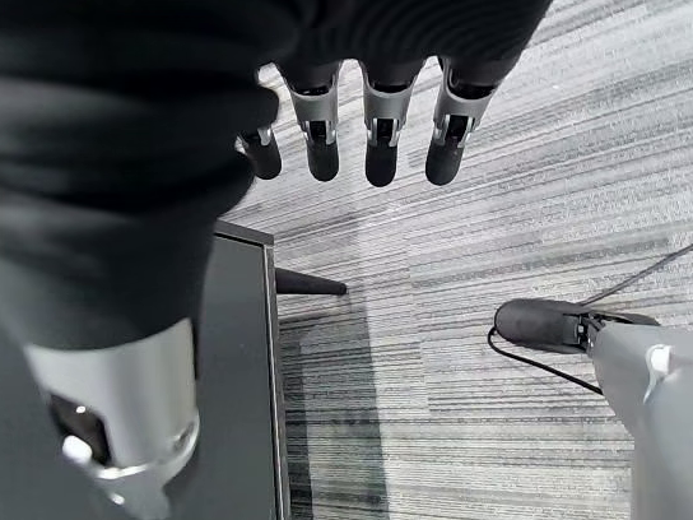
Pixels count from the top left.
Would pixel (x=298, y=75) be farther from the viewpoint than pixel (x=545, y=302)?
No
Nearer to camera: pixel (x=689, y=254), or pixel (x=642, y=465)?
pixel (x=642, y=465)
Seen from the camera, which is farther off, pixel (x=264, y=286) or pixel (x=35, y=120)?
pixel (x=264, y=286)
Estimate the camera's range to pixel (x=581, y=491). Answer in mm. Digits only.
485
